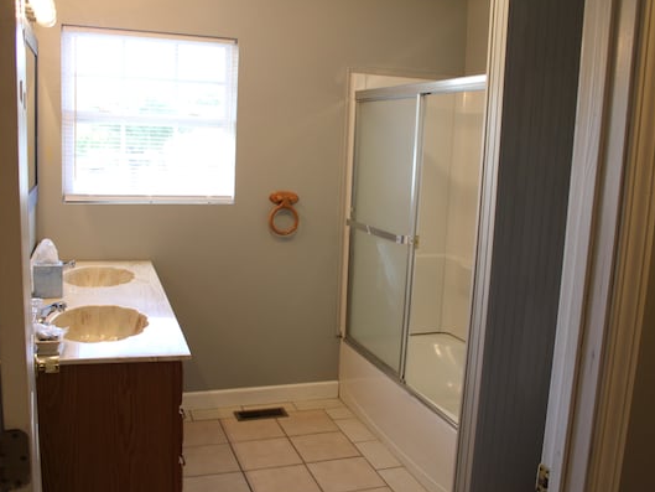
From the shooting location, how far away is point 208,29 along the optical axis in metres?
3.73

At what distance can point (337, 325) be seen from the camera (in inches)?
167

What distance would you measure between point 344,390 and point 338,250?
88 centimetres

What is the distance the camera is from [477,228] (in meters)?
2.50

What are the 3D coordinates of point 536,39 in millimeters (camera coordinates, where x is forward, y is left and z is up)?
(2356, -725, 716)

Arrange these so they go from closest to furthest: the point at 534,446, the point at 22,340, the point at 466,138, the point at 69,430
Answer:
1. the point at 22,340
2. the point at 69,430
3. the point at 534,446
4. the point at 466,138

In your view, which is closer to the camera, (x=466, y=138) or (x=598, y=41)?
(x=598, y=41)

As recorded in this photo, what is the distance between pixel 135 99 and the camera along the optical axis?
3.71 meters

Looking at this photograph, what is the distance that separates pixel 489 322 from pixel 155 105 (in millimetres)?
2254

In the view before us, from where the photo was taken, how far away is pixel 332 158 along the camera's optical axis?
4.06 m

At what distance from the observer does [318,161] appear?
4.04m

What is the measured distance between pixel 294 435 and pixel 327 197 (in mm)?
1393

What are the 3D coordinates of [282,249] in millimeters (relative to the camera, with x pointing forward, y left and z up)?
(4059, 265, -22)

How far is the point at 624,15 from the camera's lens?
1.09 metres

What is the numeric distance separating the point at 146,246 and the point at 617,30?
3066mm

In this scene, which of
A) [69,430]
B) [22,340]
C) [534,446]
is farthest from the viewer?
[534,446]

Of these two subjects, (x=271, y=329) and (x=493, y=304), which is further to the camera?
(x=271, y=329)

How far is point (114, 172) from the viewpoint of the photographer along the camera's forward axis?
372 cm

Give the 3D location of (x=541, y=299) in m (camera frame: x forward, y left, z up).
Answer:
(2.55, -0.81, -0.20)

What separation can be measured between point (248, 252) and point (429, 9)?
5.97 ft

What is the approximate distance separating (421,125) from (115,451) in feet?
6.97

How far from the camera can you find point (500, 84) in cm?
235

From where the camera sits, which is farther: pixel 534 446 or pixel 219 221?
pixel 219 221
